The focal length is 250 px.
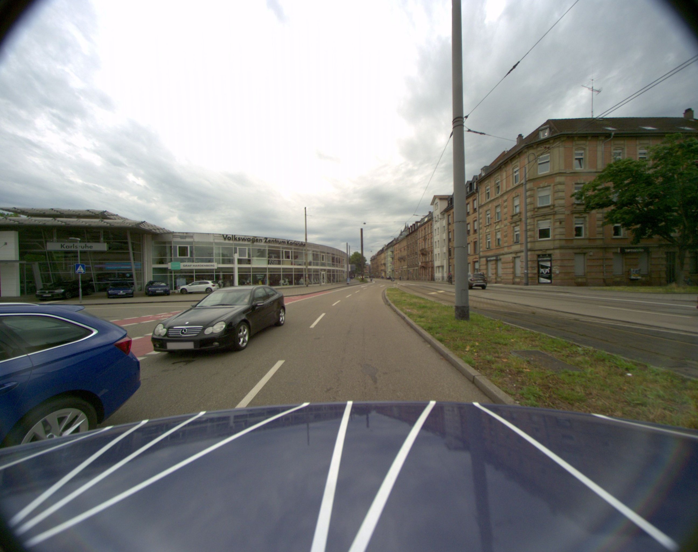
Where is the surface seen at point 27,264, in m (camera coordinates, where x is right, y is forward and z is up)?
(-31.52, 23.89, 1.41)

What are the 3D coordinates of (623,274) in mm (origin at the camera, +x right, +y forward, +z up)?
(28438, 25535, 465)

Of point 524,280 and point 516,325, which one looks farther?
point 524,280

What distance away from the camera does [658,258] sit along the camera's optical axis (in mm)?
25286

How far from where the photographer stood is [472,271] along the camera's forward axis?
3989 cm

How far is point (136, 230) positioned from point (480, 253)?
4375 centimetres

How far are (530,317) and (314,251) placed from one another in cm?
3765

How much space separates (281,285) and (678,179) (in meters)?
39.3

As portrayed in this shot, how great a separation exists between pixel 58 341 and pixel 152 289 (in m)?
27.7

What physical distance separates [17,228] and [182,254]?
44.6ft

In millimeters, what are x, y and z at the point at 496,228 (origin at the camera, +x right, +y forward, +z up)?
(19795, 33183, 6763)

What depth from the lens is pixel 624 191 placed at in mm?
18348

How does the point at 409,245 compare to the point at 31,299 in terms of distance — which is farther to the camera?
the point at 409,245

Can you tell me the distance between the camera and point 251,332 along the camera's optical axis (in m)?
5.90

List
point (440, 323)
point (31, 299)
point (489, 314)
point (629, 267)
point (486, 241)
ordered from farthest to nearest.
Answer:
point (486, 241) > point (629, 267) > point (31, 299) > point (489, 314) > point (440, 323)

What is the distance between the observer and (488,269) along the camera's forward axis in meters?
35.7

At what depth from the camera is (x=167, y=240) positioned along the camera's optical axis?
28.8 meters

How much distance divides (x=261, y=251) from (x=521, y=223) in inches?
1339

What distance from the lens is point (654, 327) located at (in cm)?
725

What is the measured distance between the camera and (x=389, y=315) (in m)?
10.1

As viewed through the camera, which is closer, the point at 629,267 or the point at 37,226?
the point at 37,226

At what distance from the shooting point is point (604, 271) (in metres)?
25.1

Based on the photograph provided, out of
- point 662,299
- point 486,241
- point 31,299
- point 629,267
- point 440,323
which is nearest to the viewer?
point 440,323
